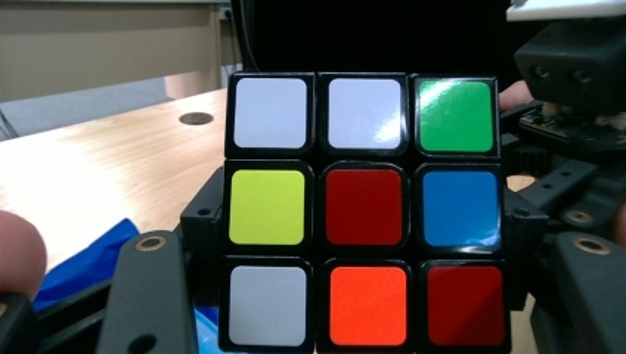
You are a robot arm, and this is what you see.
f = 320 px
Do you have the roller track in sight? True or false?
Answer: False
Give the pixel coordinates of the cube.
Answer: column 365, row 211
